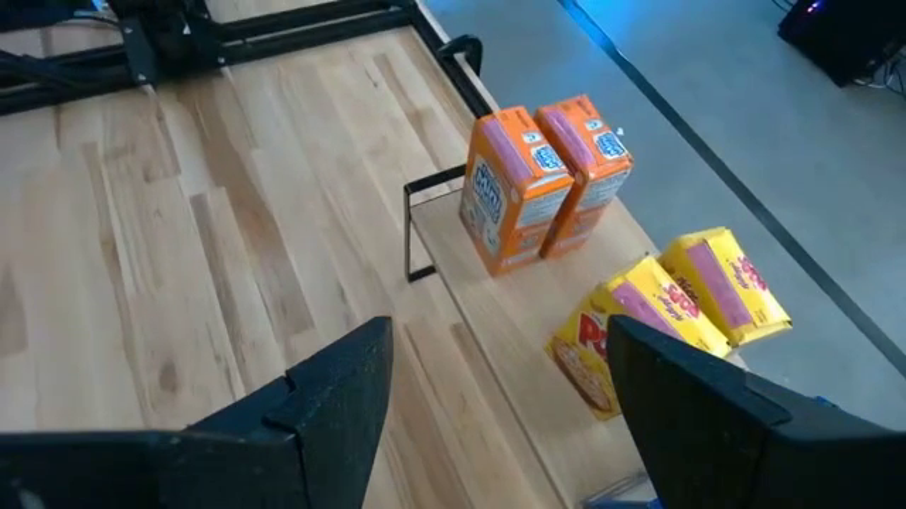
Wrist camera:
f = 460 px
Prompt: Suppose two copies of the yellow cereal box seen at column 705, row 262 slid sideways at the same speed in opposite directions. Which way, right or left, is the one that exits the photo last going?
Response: left

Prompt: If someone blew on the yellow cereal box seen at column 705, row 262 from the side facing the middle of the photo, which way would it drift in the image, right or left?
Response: right

